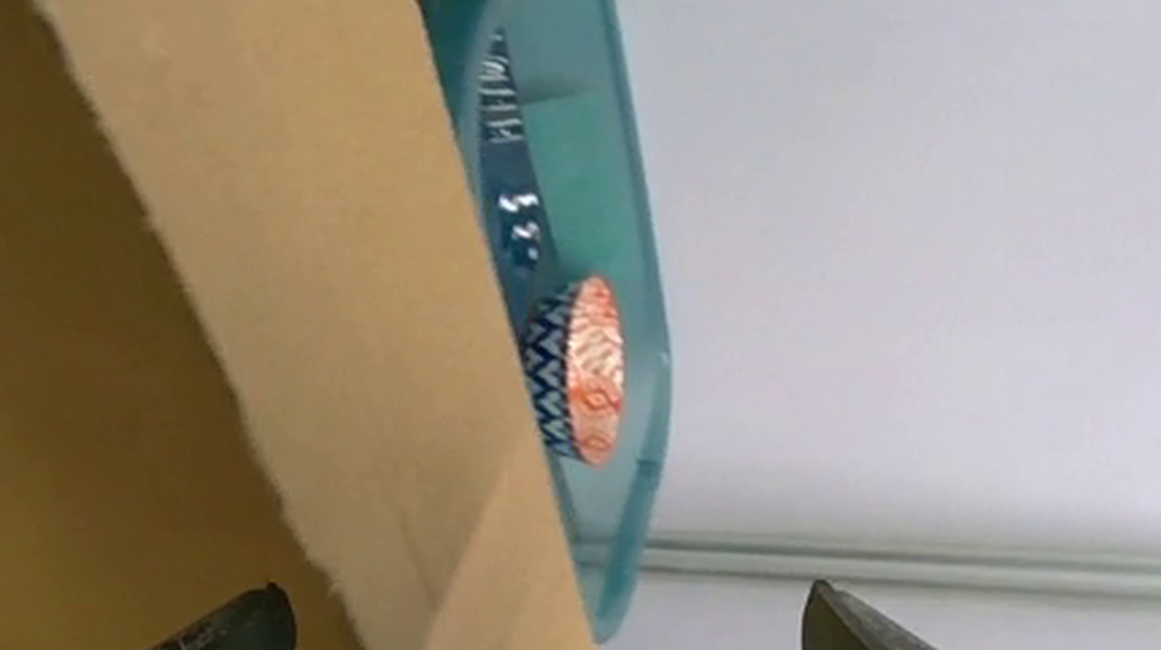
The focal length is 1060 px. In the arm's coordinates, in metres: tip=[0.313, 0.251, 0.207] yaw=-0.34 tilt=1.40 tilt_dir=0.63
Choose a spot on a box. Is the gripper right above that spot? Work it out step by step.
Box: at (184, 101)
Spot straight below the gripper: (464, 603)
Error right in the picture: about -0.070 m
Error up in the picture: about 0.045 m
Picture right, in the arm's axes = (cos(yaw), sin(yaw)) = (cos(-0.34), sin(-0.34)) = (0.943, -0.333)
Picture up, in the arm's axes = (-sin(yaw), cos(yaw)) = (0.333, 0.943)
Move = error right * picture right + error up * picture up = -0.070 * (0.943, -0.333) + 0.045 * (0.333, 0.943) = (-0.051, 0.066) m
Goal = tip + move = (0.313, 0.251) + (-0.051, 0.066) = (0.262, 0.317) m
Length of the move = sqrt((-0.051)^2 + 0.066^2) = 0.083 m
Lined up (within 0.02 m)? 0.083 >= 0.02, so no
